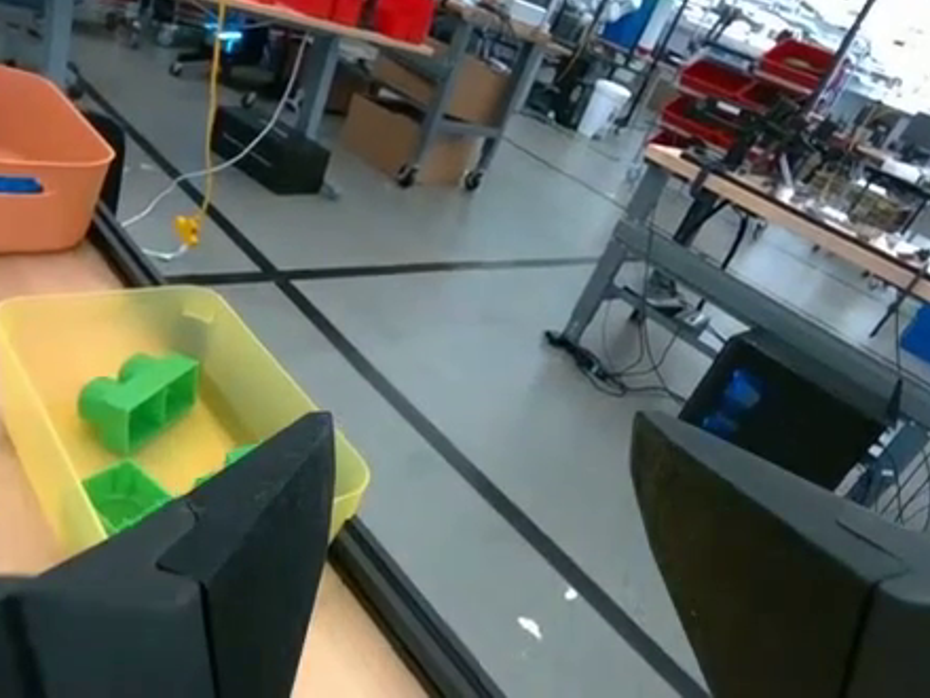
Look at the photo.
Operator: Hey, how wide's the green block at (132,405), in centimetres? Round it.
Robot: 4 cm.
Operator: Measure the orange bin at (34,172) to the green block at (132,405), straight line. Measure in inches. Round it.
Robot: 8 in.
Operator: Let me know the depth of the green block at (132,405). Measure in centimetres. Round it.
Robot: 36 cm.
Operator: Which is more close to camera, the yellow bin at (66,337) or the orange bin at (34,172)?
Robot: The yellow bin.
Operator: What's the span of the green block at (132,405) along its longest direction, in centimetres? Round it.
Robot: 7 cm.
